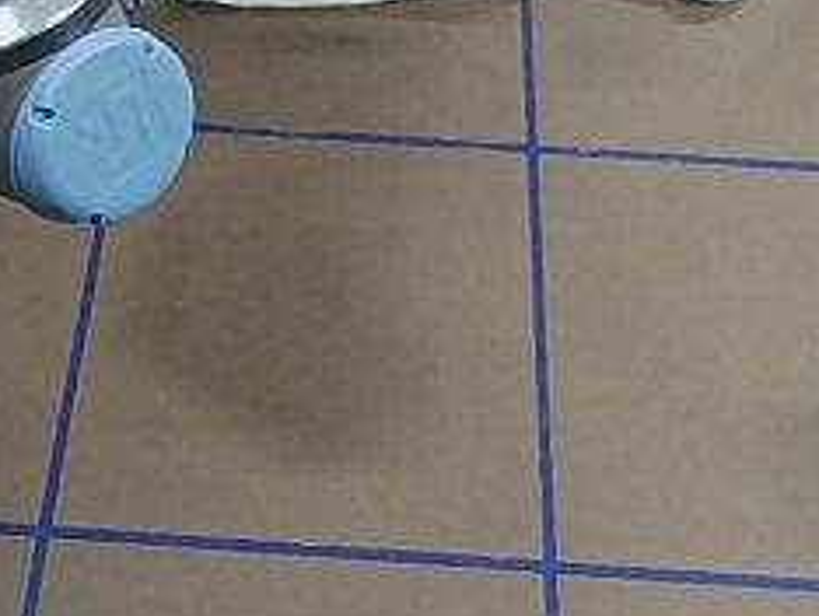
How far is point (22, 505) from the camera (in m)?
1.03
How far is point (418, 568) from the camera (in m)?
1.00
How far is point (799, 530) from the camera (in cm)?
102.5
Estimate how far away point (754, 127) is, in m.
1.25
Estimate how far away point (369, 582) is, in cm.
99.9
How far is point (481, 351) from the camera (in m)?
1.11
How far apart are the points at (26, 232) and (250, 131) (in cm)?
23.4
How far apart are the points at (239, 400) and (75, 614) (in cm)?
21.3
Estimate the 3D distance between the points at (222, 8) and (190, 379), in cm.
42.3
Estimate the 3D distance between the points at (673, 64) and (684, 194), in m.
0.16
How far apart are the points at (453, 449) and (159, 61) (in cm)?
48.4
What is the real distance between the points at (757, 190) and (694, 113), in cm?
9.9
